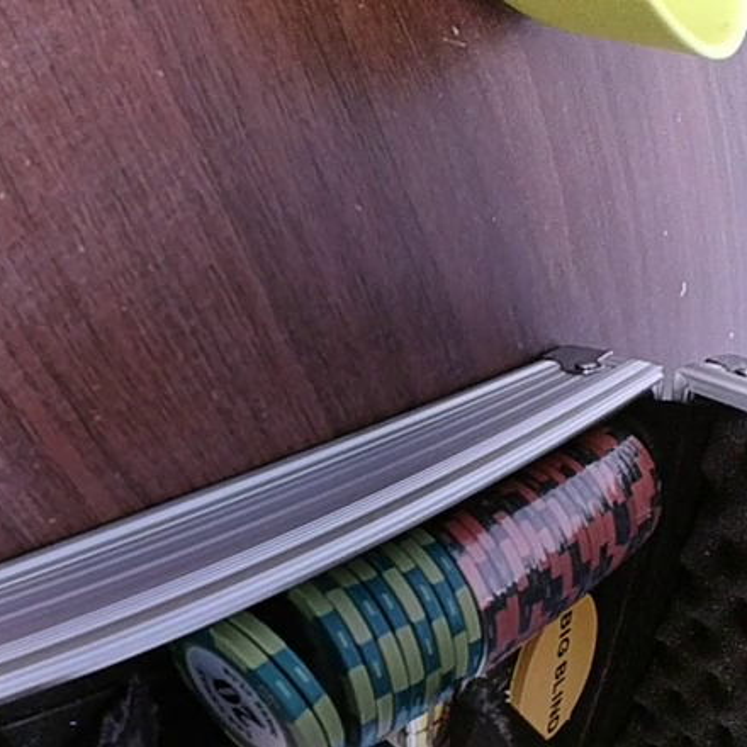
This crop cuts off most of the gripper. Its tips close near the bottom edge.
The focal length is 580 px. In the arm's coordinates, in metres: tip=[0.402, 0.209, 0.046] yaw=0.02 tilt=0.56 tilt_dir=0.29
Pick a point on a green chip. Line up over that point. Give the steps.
Green chip: pixel (250, 696)
Spot straight below the gripper: (304, 711)
Offset right in the picture ≈ -0.010 m
Offset up in the picture ≈ 0.009 m
Picture right, in the arm's axes = (cos(yaw), sin(yaw)) = (cos(0.02), sin(0.02)) = (1.000, 0.020)
Picture up, in the arm's axes = (-sin(yaw), cos(yaw)) = (-0.020, 1.000)
Move = offset right · picture right + offset up · picture up = -0.010 · (1.000, 0.020) + 0.009 · (-0.020, 1.000) = (-0.010, 0.009) m
New position = tip + move = (0.402, 0.209) + (-0.010, 0.009) = (0.392, 0.218) m
Length of the move = √((-0.010)² + 0.009²) = 0.013 m
Already lined up (within 0.02 m)? 0.013 < 0.02, so yes
